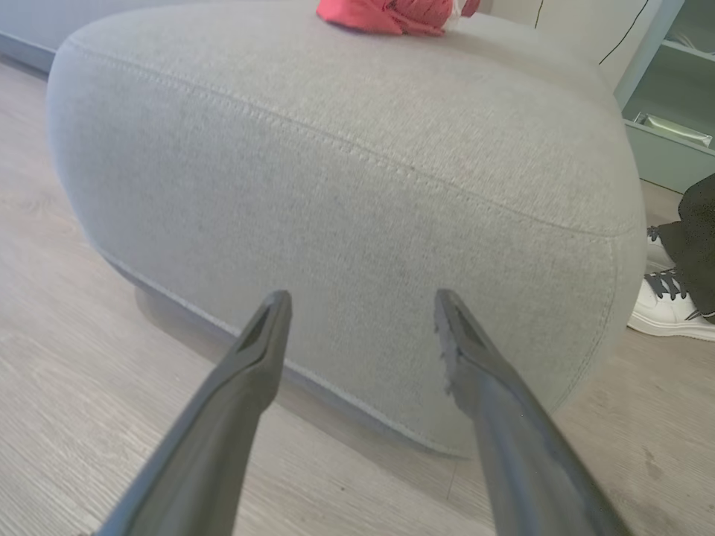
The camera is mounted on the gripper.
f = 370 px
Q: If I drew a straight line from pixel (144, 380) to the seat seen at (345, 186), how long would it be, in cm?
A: 37.6 cm.
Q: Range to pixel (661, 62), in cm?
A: 109.1 cm.
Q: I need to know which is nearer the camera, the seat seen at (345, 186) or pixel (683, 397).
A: The seat seen at (345, 186).
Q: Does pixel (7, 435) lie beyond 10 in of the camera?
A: Yep.
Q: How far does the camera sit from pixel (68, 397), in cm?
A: 41.7 cm.
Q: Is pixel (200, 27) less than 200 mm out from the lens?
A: Nope.
